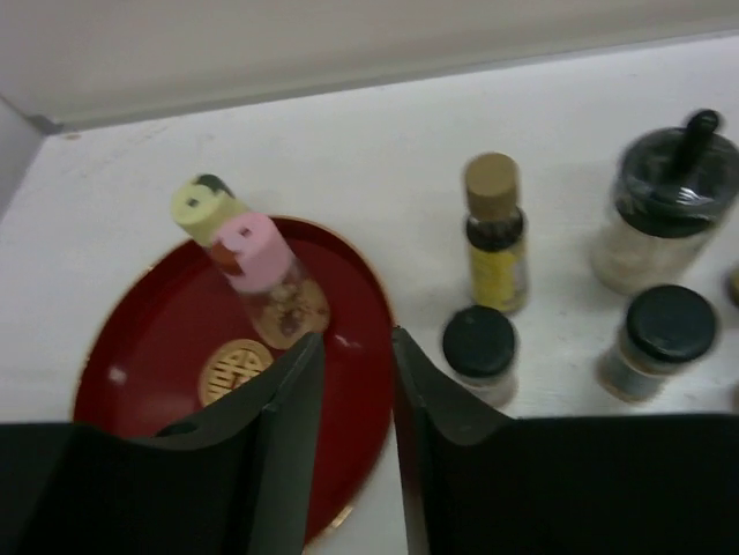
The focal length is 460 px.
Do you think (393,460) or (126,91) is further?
(126,91)

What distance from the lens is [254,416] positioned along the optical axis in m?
0.080

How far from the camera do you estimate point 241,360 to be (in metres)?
0.397

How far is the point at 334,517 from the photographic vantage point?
12.03 inches

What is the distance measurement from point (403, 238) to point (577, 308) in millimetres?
155

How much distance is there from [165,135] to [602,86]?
506 millimetres

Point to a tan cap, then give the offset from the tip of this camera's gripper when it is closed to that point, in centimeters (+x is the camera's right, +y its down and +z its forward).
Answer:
(492, 185), offset (6.6, -6.8, 8.0)

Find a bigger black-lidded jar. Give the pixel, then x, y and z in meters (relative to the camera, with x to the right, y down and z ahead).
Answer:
(670, 214), at (0.161, -0.036, 0.242)

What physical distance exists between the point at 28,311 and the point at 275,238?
1.264 feet

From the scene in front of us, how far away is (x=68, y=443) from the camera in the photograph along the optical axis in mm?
33

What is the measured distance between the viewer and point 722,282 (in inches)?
12.55

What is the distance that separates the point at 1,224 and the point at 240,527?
0.722 metres

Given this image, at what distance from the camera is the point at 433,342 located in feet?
1.178

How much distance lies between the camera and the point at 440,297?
375mm

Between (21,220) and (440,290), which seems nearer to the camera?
(440,290)

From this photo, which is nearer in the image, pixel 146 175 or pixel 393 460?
pixel 393 460

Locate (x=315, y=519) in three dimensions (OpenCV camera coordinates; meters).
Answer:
(-0.040, 0.169, 0.320)

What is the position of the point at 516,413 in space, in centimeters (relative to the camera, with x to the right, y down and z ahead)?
(10.2, 9.3, 32.0)

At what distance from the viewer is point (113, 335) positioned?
43.4 cm
